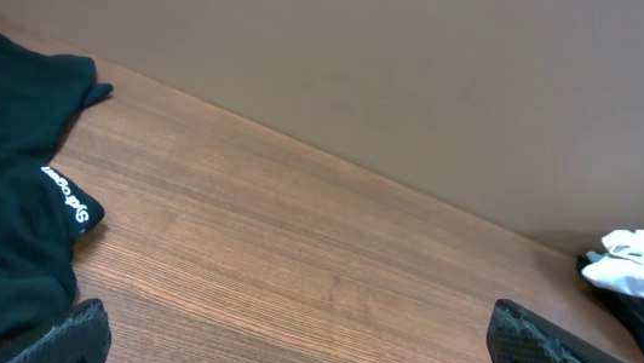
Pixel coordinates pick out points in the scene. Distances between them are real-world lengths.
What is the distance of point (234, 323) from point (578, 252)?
685mm

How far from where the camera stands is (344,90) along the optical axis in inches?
22.76

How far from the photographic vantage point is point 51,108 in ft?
1.270

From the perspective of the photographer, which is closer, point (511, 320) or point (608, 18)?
point (511, 320)

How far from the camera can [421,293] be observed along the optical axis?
430mm

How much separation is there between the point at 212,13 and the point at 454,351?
498mm

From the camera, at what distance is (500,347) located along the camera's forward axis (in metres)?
0.092

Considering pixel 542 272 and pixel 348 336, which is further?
pixel 542 272

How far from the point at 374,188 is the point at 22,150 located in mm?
438

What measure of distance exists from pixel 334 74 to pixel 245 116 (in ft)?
0.498

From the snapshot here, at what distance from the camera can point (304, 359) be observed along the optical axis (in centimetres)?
29.5

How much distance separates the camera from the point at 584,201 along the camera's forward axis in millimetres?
671

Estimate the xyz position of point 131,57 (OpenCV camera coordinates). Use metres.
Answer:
(-0.279, -0.181, 0.557)

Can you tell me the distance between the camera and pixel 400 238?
19.89 inches

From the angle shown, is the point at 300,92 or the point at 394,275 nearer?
the point at 394,275

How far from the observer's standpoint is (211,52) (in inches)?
21.74

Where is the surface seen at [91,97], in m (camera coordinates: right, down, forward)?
(-0.271, -0.099, 0.445)

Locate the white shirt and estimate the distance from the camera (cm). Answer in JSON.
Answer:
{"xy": [640, 265], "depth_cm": 55.1}
